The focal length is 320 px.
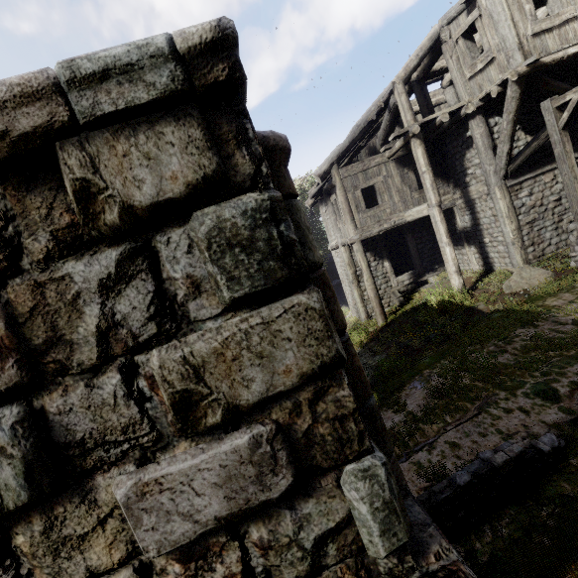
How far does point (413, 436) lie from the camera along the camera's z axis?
602 cm

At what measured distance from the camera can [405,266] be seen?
19020 mm

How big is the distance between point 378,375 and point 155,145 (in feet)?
30.4

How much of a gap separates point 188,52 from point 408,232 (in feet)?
52.3

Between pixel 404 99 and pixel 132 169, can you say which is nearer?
pixel 132 169

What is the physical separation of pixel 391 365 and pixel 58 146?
30.8 feet

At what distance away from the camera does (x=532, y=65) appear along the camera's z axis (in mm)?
8940

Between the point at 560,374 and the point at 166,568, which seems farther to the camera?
the point at 560,374

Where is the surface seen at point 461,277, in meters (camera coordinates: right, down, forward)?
(6.29, -0.43, 11.62)

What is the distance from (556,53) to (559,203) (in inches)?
189

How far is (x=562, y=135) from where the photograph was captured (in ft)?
29.3

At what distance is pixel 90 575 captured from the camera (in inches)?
75.2

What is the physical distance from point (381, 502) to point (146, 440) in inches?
61.2

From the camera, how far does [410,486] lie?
16.4 feet

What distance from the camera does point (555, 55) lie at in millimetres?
8932

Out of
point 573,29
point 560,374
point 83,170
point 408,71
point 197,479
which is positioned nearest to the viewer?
point 83,170

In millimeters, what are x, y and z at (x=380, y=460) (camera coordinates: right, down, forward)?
(607, 1142, 2107)

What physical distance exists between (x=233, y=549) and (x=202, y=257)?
188 cm

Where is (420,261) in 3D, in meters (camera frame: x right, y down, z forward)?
(6.76, -1.42, 16.33)

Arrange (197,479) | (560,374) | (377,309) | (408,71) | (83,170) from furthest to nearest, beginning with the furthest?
(377,309), (408,71), (560,374), (197,479), (83,170)

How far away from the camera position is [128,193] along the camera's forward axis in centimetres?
178

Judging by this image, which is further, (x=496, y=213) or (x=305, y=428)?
(x=496, y=213)

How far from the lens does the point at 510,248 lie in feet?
38.0
